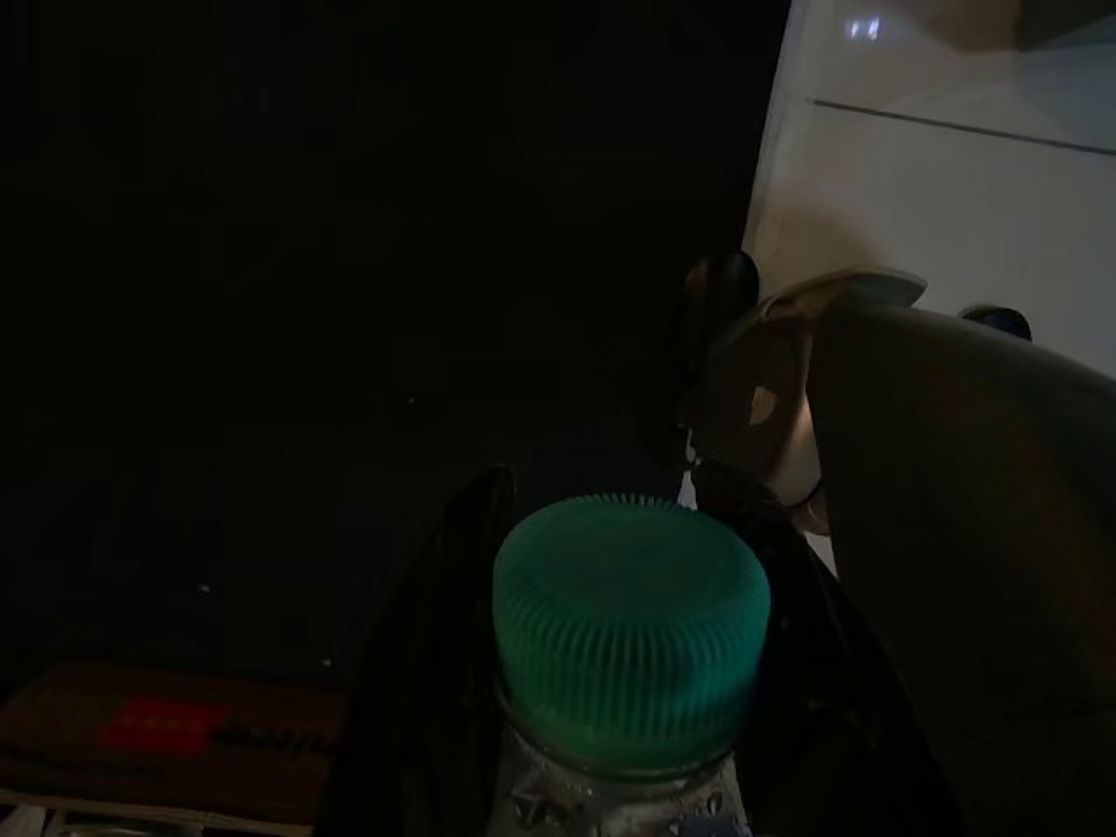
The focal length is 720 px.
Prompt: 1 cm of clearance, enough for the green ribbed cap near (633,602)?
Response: no

